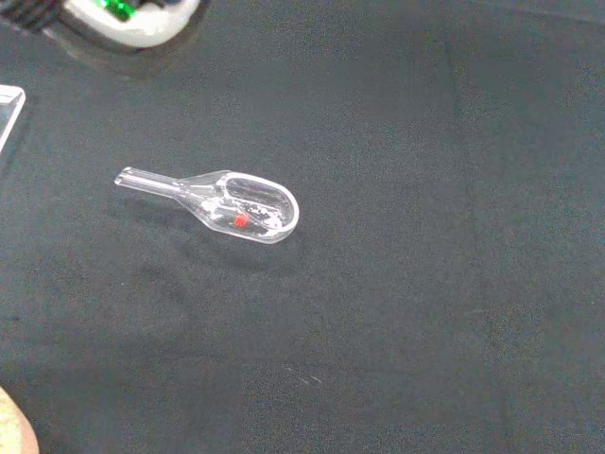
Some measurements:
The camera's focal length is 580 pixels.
The actual distance between the surface at <107, 430> and the surface at <30, 245> is close to 4.4 in.
A string stretched from the surface at <33, 311> to the surface at <508, 378> would measure 9.8 in.
Between the surface at <430, 409> and the surface at <40, 175>, the object deeper in the scene is the surface at <40, 175>.
Relative to the camera, the surface at <107, 430> sits at a depth of 10.5 in.
